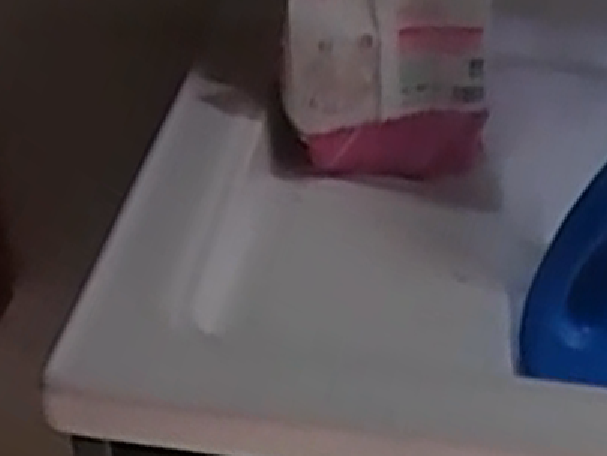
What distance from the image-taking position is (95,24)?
1011 mm

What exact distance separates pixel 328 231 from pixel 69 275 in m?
0.401

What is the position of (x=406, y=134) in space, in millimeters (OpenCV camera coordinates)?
(82, -74, 927)

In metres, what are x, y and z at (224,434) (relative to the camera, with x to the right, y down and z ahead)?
(-0.043, 0.112, 0.647)

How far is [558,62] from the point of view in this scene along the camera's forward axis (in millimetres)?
1010

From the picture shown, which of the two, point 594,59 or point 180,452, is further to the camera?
point 594,59

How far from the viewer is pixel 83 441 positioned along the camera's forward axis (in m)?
0.678

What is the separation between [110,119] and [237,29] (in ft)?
0.599

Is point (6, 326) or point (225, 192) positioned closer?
point (225, 192)

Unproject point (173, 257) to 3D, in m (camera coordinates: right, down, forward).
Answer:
(-0.081, 0.018, 0.742)

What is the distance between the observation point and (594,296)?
81.3cm

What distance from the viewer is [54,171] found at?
1126 millimetres

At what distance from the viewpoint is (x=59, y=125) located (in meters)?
1.091

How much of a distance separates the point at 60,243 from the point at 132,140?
154 millimetres

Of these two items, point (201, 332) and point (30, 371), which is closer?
point (201, 332)

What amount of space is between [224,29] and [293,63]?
0.365ft

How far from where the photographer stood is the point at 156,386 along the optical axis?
0.646 m

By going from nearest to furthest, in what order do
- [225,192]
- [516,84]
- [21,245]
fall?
[225,192], [516,84], [21,245]

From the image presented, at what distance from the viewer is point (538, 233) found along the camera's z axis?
3.220 feet

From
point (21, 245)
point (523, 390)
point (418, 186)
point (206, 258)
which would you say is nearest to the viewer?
point (523, 390)

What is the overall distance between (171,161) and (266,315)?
6.17 inches

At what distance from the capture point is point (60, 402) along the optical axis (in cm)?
65.8

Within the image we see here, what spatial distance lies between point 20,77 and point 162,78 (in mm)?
139
